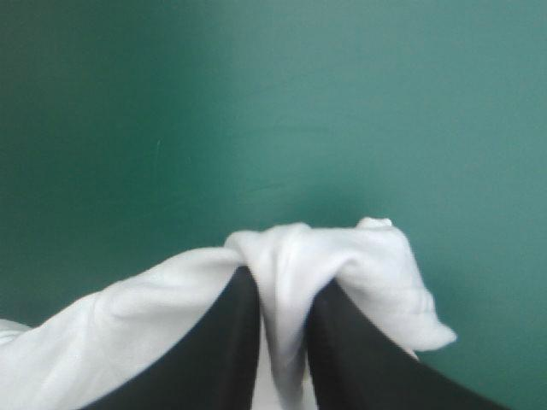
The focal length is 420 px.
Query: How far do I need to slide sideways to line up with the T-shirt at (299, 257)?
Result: 5 mm to the right
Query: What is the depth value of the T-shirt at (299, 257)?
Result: 107 mm
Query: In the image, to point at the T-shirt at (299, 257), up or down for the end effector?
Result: Up
